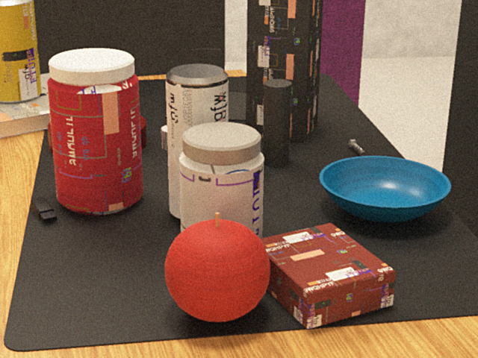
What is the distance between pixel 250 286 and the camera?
55.1 centimetres

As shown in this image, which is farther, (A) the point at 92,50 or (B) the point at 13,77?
(B) the point at 13,77

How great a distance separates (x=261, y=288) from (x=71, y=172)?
242 mm

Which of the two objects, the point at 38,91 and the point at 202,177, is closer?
the point at 202,177

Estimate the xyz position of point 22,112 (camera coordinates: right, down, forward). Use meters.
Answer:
(-0.249, -0.076, 0.940)

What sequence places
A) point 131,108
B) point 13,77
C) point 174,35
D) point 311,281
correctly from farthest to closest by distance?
1. point 174,35
2. point 13,77
3. point 131,108
4. point 311,281

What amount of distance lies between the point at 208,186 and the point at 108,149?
127 millimetres

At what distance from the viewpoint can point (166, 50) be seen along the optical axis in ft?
4.245

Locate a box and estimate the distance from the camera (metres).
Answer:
[326,275], 0.582 metres

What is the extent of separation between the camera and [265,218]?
735 mm

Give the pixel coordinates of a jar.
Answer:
(95, 130)

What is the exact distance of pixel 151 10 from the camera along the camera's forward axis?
4.141ft

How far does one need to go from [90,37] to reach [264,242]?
0.722 metres

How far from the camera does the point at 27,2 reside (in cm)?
93.7

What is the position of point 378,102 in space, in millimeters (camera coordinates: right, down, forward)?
(593, -326, 3468)

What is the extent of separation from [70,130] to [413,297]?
319 millimetres

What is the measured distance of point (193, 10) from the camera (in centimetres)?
128.1

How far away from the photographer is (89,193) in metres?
0.723

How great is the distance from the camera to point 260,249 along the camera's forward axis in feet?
1.849
